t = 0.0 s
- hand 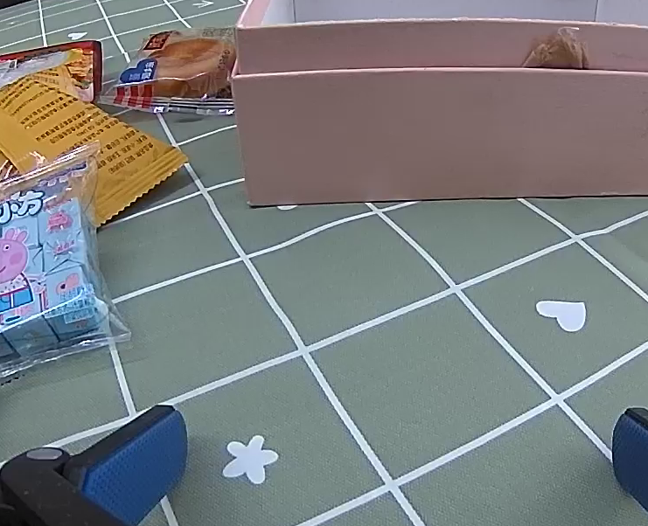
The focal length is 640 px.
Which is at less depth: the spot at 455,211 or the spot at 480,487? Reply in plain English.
Of the spot at 455,211 and the spot at 480,487, the camera is closer to the spot at 480,487.
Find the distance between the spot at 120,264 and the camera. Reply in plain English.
The image puts the spot at 120,264 at a depth of 22.4 cm.
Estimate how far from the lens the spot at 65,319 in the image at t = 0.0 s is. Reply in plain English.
The distance from the camera to the spot at 65,319 in the image at t = 0.0 s is 18.5 cm.
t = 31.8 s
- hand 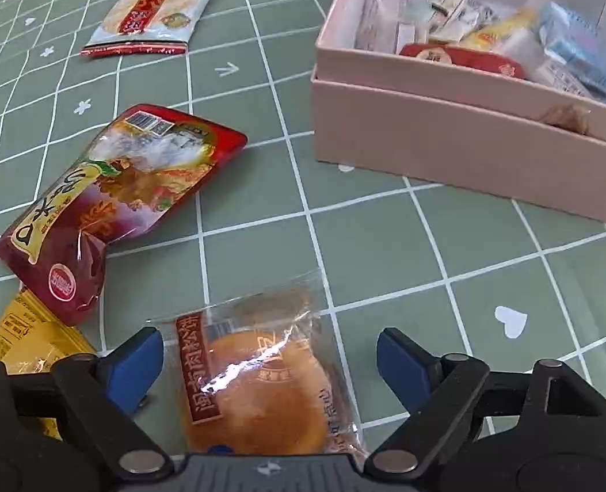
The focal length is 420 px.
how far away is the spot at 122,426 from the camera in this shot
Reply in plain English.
The spot at 122,426 sits 6.4 cm from the camera.
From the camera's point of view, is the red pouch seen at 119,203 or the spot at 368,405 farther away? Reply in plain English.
Between the spot at 368,405 and the red pouch seen at 119,203, the greater distance from the camera belongs to the red pouch seen at 119,203.
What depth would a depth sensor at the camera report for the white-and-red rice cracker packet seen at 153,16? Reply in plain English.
In this image, the depth of the white-and-red rice cracker packet seen at 153,16 is roughly 27.4 cm.
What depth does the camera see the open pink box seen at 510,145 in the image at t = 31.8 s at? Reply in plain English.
The estimated depth of the open pink box seen at 510,145 in the image at t = 31.8 s from the camera is 16.8 cm.
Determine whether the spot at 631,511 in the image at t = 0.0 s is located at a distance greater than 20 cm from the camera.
no
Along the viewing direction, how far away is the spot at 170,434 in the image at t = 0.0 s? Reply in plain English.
The camera sees the spot at 170,434 in the image at t = 0.0 s at a depth of 13.0 cm.
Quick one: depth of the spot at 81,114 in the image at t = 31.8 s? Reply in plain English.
The spot at 81,114 in the image at t = 31.8 s lies at roughly 25.3 cm from the camera.
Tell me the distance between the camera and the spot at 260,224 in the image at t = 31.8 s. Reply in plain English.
The depth of the spot at 260,224 in the image at t = 31.8 s is 20.0 cm.
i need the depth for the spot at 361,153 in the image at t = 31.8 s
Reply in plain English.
The distance from the camera to the spot at 361,153 in the image at t = 31.8 s comes out to 20.1 cm.
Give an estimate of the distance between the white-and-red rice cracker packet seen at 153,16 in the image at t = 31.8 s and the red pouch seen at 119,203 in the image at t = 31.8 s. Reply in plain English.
The straight-line distance between the white-and-red rice cracker packet seen at 153,16 in the image at t = 31.8 s and the red pouch seen at 119,203 in the image at t = 31.8 s is 17.7 cm.
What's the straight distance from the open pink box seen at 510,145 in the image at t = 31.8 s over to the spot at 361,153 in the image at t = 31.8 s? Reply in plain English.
The straight-line distance between the open pink box seen at 510,145 in the image at t = 31.8 s and the spot at 361,153 in the image at t = 31.8 s is 7.1 cm.
